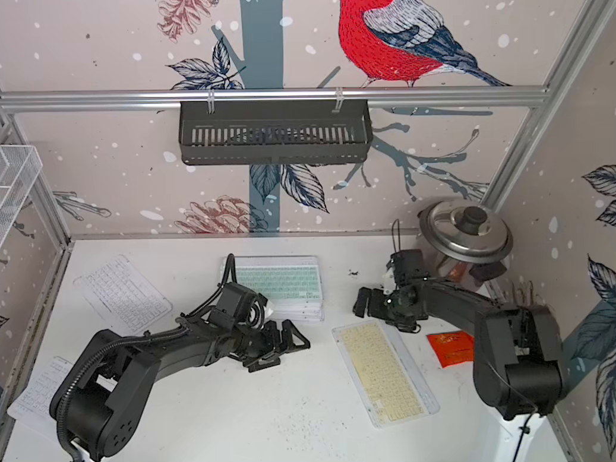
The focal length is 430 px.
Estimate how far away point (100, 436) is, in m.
0.493
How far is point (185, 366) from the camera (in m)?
0.659
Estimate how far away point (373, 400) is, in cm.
91.4
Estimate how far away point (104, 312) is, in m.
1.070
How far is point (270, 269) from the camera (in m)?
1.116
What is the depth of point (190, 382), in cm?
94.8
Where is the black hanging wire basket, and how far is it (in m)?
(250, 138), 1.067 m
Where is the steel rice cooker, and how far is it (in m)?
(462, 234), 0.966 m
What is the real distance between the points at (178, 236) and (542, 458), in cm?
100.4
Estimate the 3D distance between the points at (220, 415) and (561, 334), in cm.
75.3
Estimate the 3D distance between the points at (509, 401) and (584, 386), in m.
0.471
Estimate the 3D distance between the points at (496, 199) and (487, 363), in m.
0.745
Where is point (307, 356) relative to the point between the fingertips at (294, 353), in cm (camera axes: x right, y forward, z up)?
3.7, 8.0, -2.3
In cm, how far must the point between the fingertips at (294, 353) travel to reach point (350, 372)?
15.3
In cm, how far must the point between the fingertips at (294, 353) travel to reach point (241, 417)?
17.4
